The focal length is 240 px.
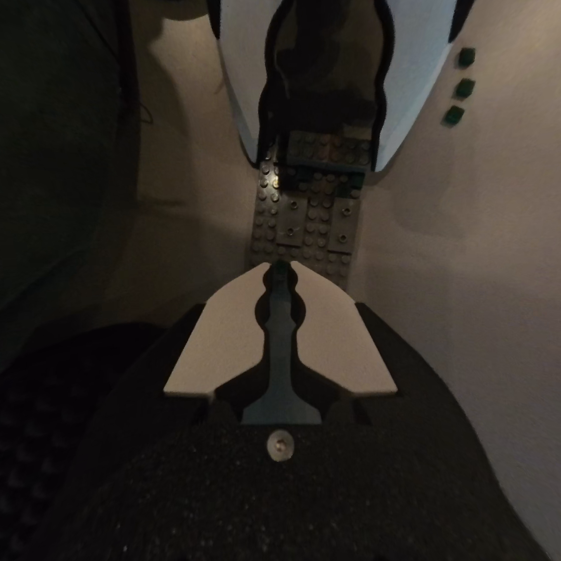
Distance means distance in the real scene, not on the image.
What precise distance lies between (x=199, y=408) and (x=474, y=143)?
0.208 metres

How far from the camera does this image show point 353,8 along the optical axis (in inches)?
5.91

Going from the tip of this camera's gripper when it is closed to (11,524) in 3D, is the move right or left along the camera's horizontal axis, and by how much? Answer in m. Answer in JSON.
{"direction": "left", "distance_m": 0.156}

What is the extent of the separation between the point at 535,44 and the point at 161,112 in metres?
0.241

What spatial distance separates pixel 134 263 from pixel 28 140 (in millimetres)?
74

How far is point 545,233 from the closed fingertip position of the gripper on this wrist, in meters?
0.170

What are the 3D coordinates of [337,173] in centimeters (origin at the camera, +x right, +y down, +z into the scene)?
(3.5, -6.5, 14.4)

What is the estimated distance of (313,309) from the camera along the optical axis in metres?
0.092

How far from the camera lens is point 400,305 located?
15.2 cm

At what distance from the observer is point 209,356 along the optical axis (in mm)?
73

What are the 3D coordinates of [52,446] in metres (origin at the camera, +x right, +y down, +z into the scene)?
(-0.132, 0.096, 0.136)

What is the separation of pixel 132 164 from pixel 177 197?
3.6 cm

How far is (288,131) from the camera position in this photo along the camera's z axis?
0.497 feet

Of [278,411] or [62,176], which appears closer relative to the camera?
[62,176]

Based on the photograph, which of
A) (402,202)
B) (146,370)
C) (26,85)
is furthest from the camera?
(402,202)

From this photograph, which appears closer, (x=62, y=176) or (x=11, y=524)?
(x=62, y=176)

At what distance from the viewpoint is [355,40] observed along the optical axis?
5.92 inches

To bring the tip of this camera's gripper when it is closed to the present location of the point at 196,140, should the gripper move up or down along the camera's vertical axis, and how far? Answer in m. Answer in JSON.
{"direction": "up", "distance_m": 0.082}

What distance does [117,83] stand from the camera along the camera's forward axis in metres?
0.134

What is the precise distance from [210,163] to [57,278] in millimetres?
112

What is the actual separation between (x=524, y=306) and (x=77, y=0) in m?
0.293

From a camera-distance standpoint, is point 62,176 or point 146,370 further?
point 62,176

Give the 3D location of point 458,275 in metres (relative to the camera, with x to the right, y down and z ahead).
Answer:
(0.114, -0.003, 0.151)

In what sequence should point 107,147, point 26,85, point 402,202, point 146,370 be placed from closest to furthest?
point 146,370 < point 26,85 < point 107,147 < point 402,202

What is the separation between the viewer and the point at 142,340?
0.468 feet

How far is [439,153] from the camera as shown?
0.493ft

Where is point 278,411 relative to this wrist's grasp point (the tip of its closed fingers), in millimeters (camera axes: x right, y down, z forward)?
(-1, 94, 10)
